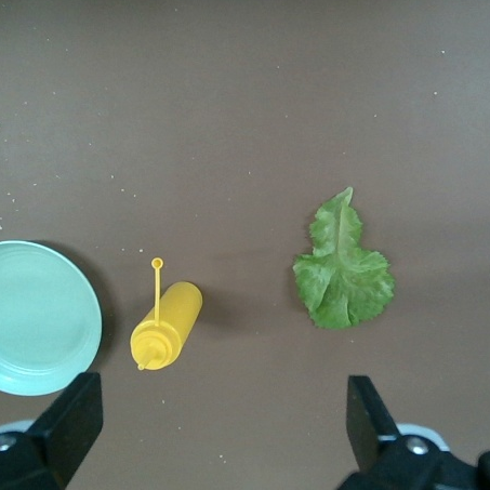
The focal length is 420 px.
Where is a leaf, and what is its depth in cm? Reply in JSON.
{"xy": [345, 283], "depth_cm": 50.6}
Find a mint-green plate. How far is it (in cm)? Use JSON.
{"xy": [21, 308], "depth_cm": 52.6}
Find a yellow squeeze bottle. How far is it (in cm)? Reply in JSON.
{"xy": [158, 339], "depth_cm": 37.3}
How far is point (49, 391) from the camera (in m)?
0.522
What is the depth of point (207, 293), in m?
0.523
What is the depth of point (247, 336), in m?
0.531
